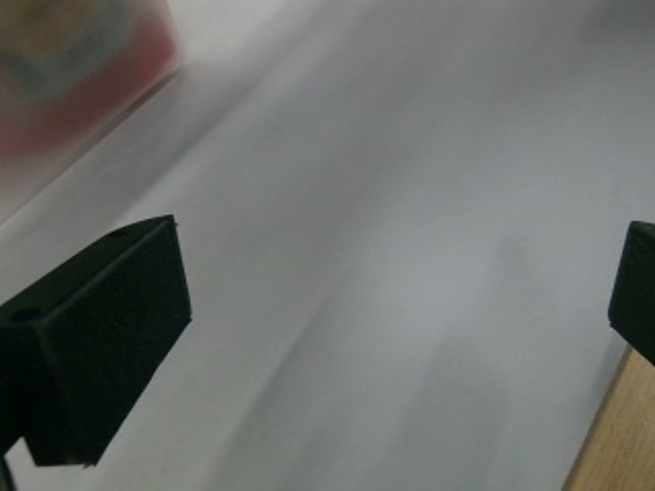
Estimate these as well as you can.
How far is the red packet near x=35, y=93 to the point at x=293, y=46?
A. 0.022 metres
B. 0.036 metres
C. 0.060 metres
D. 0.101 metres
D.
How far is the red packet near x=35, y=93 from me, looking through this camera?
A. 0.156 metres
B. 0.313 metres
A.
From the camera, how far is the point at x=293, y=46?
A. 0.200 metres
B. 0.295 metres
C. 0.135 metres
A.
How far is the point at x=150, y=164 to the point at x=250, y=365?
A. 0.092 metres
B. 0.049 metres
A.
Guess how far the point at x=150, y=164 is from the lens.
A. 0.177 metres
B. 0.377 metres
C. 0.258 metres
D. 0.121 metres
A.
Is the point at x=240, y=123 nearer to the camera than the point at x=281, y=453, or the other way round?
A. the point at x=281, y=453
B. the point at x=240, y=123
A.
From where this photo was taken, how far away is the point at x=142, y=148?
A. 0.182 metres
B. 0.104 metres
A.
